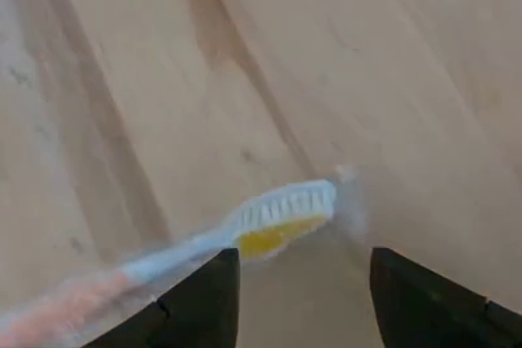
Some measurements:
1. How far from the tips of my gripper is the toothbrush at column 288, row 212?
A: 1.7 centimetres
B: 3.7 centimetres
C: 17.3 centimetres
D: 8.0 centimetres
A: 1.7 centimetres
